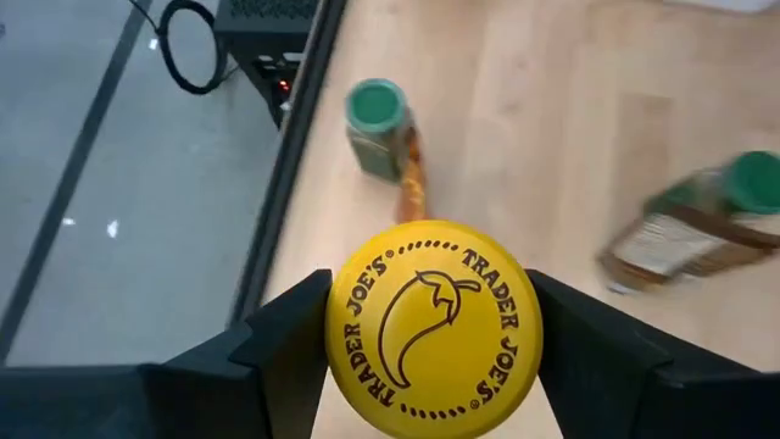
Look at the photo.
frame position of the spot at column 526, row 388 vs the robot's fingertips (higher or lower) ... lower
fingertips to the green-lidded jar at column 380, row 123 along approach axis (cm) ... 19.8
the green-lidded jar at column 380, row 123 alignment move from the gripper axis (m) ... 0.020 to the left; 0.026 up
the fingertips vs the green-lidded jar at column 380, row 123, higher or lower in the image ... lower
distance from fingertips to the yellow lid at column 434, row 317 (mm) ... 28
